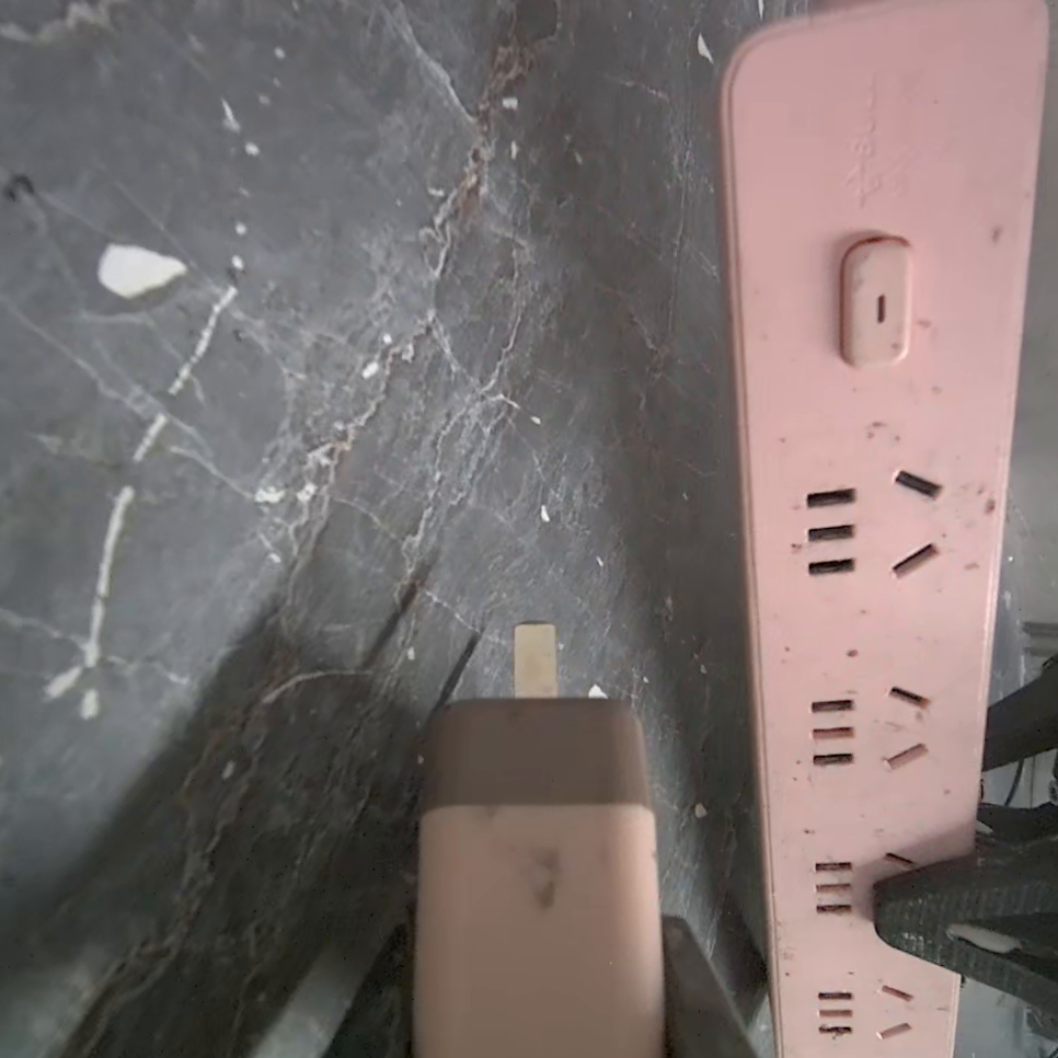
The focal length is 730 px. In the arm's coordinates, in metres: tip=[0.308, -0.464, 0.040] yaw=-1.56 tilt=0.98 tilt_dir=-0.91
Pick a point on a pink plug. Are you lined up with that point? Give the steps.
Pink plug: at (539, 954)
Spot straight below the gripper: (423, 923)
Gap right in the image ~ -0.017 m, after correcting for the viewing angle (in raw pixels, the point is right of the landing spot)
Gap up in the image ~ 0.012 m, after correcting for the viewing angle (in raw pixels, the point is below the landing spot)
Image right, in the arm's axes = (cos(yaw), sin(yaw)) = (cos(-1.56), sin(-1.56)) = (0.011, -1.000)
Image up, in the arm's axes = (-sin(yaw), cos(yaw)) = (1.000, 0.011)
Move = gap right * image right + gap up * image up = -0.017 * (0.011, -1.000) + 0.012 * (1.000, 0.011) = (0.012, 0.017) m
New position = tip + move = (0.308, -0.464) + (0.012, 0.017) = (0.320, -0.447) m
Length of the move = sqrt(0.012**2 + 0.017**2) = 0.021 m
Lined up (within 0.02 m)? 0.021 >= 0.02, so no
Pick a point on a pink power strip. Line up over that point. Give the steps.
Pink power strip: at (880, 612)
Spot straight below the gripper: (423, 923)
Gap right in the image ~ 0.063 m
Gap up in the image ~ 0.043 m
Image right, in the arm's axes = (cos(yaw), sin(yaw)) = (cos(-1.56), sin(-1.56)) = (0.011, -1.000)
Image up, in the arm's axes = (-sin(yaw), cos(yaw)) = (1.000, 0.011)
Move = gap right * image right + gap up * image up = 0.063 * (0.011, -1.000) + 0.043 * (1.000, 0.011) = (0.044, -0.063) m
New position = tip + move = (0.308, -0.464) + (0.044, -0.063) = (0.352, -0.527) m
Length of the move = sqrt(0.044**2 + (-0.063)**2) = 0.077 m
Lined up to begin with (within 0.02 m)? 0.077 >= 0.02, so no
